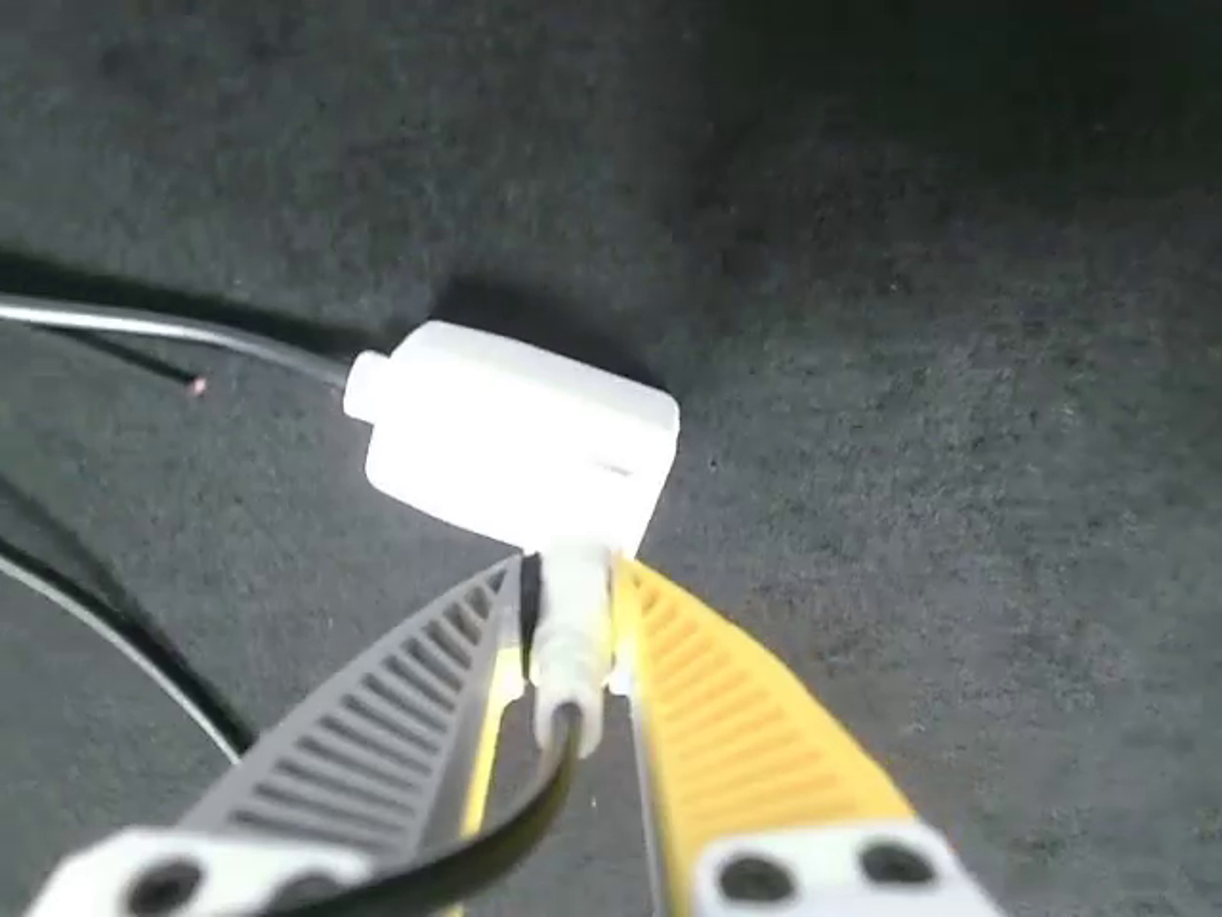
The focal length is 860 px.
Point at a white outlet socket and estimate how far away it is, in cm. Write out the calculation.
Position in the image: (516, 447)
Edge pixels: (347, 384), (659, 493)
Apparent span = √((659 - 347)² + (493 - 384)²) = 330 px
Actual span ≈ 6.0 cm
Distance from the camera = focal length · actual span / apparent span = 860 · 6.0 / 330 = 15.6 cm
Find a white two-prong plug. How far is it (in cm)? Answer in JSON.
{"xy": [569, 660], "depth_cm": 11.7}
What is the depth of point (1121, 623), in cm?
17.3
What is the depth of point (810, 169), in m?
0.147
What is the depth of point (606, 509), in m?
0.148
